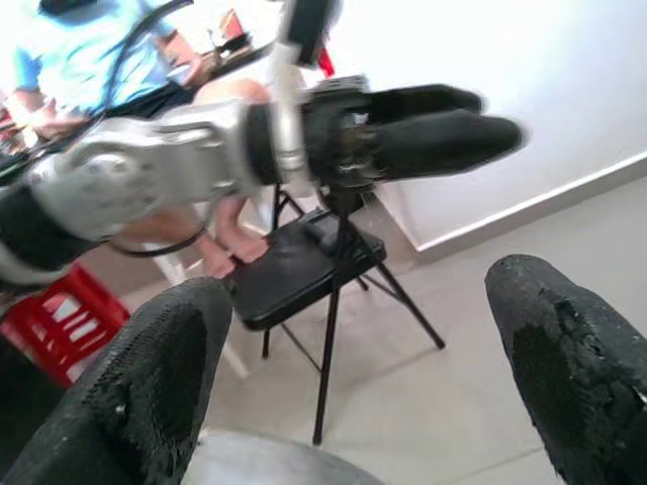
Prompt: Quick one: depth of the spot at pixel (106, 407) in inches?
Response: 2.3 inches

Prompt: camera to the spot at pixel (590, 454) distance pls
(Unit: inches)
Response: 2.6 inches

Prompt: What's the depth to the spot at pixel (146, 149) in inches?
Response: 8.4 inches

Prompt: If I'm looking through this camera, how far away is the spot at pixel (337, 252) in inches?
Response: 37.8 inches

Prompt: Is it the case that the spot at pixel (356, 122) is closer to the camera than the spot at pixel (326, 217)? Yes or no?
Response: Yes

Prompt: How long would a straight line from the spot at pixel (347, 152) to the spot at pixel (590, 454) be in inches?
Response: 6.4 inches

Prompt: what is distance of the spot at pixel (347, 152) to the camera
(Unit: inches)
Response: 8.0 inches

